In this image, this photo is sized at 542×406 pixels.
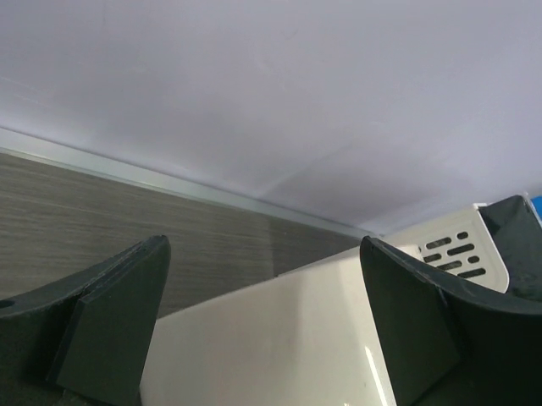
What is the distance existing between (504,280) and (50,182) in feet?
1.43

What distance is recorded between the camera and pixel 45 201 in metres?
0.31

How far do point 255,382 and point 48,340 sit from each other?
11.8 centimetres

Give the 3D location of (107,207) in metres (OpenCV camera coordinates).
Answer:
(-0.173, 0.003, 0.349)

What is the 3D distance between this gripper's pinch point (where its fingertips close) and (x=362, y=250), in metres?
0.04

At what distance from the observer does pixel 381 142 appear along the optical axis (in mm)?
446

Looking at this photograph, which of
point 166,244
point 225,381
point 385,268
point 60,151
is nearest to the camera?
point 385,268

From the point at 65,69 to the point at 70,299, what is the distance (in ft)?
0.89

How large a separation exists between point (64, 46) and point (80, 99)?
58 millimetres

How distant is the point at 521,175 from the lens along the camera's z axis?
0.59 metres

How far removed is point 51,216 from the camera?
0.31 metres

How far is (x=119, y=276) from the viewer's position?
0.10m

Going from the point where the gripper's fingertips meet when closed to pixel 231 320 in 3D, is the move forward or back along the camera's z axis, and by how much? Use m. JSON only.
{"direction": "forward", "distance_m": 0.027}

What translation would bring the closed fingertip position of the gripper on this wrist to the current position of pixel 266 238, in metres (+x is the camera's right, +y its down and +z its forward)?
(-0.005, 0.033, 0.352)

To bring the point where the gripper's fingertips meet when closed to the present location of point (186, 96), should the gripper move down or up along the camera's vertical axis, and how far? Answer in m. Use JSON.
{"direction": "up", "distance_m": 0.124}

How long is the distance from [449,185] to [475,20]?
1.198ft

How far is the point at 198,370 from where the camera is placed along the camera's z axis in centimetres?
18.1

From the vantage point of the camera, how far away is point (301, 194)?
558 mm

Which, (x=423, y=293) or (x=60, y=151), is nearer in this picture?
(x=423, y=293)

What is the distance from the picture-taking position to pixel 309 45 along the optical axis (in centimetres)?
28.8

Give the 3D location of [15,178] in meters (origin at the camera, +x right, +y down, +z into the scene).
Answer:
(-0.233, -0.024, 0.299)

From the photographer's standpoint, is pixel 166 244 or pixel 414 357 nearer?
pixel 414 357

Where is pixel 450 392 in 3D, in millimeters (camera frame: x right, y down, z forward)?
(43, 45, 79)

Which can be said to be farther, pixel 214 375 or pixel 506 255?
pixel 506 255

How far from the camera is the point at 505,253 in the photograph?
1.137 feet

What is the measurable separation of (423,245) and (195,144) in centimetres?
27.9

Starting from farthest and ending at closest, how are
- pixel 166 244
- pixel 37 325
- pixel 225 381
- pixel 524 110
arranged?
pixel 524 110 → pixel 225 381 → pixel 166 244 → pixel 37 325
